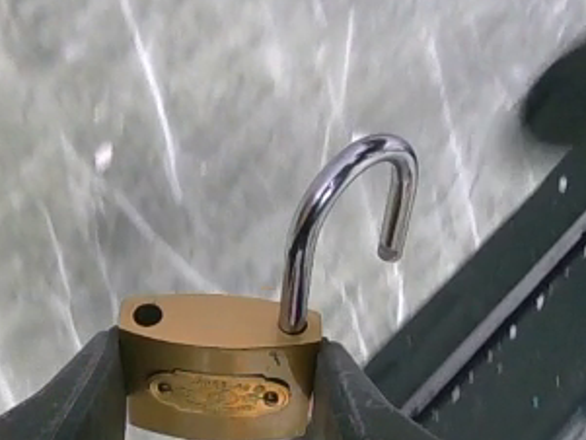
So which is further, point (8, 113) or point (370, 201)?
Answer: Point (370, 201)
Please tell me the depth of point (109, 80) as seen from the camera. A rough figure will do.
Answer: 277 millimetres
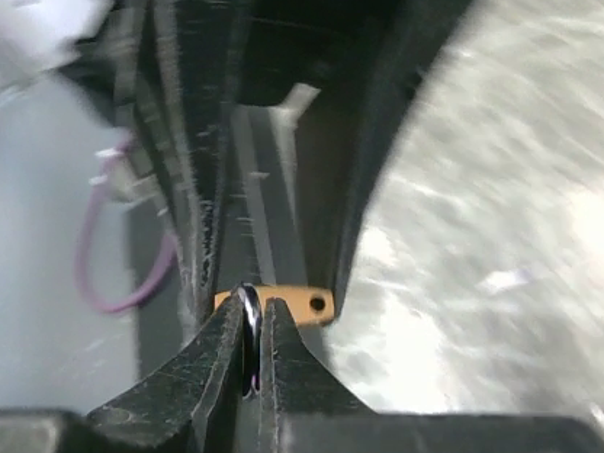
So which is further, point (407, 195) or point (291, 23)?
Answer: Point (407, 195)
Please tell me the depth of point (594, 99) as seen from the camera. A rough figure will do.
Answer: 361 millimetres
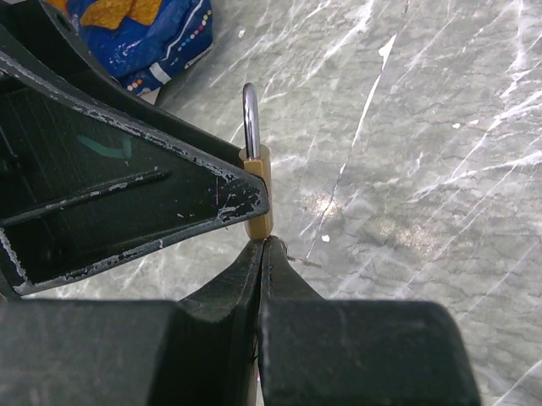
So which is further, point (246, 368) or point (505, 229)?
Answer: Point (505, 229)
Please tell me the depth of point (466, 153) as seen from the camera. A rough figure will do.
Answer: 220 millimetres
